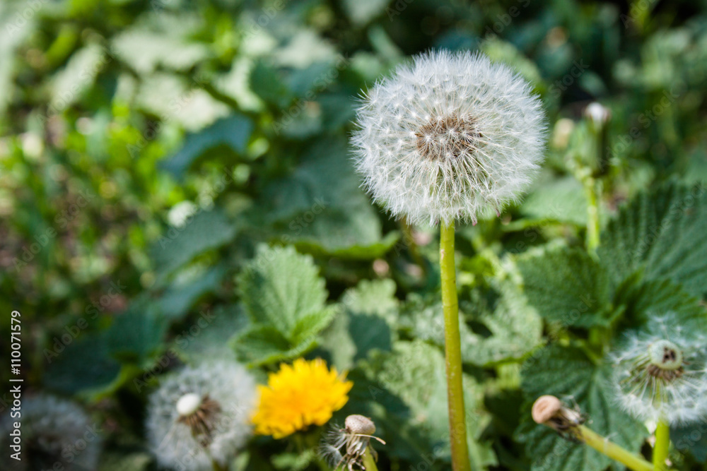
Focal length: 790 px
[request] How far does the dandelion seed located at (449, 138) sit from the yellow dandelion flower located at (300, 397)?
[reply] 3.4 in
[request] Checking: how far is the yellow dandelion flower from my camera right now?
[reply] 9.0 in
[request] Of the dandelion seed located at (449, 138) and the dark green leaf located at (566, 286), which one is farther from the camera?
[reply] the dark green leaf
